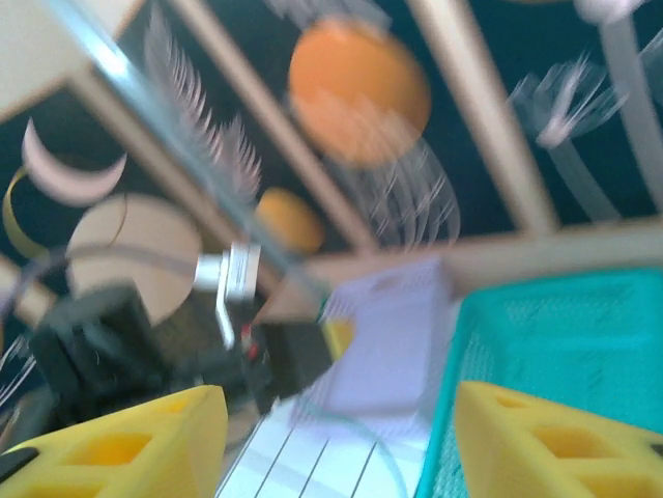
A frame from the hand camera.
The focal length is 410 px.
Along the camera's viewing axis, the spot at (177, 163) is 34.9 inches out.
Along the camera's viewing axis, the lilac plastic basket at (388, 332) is 32.5 inches out.
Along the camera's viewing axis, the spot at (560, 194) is 22.3 inches out.
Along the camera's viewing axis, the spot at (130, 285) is 11.4 inches out.
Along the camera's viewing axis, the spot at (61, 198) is 28.7 inches out.
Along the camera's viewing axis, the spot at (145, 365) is 10.9 inches out.
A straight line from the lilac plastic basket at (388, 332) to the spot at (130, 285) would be 24.0 inches long.
